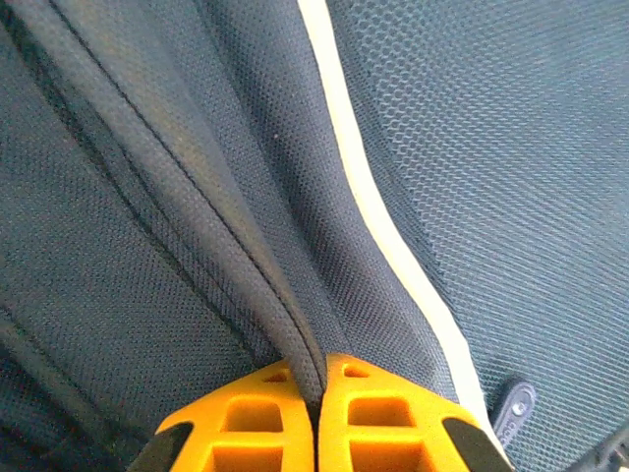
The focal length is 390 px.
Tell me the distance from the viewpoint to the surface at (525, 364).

About 121 millimetres

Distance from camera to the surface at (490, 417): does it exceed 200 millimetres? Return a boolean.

False

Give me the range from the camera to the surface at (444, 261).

About 109 millimetres

